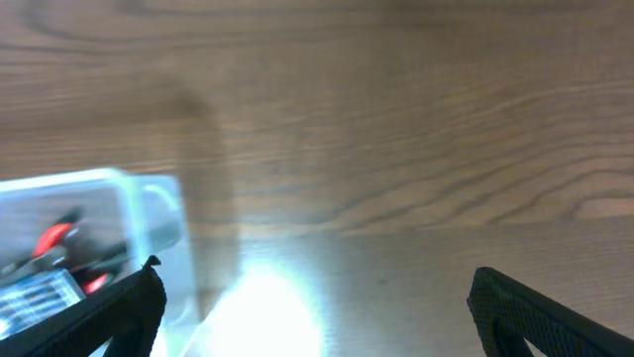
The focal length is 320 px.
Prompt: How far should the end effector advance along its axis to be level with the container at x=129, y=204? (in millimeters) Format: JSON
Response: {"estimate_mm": 214}

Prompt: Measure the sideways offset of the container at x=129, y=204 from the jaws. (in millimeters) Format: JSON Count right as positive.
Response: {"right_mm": -191}

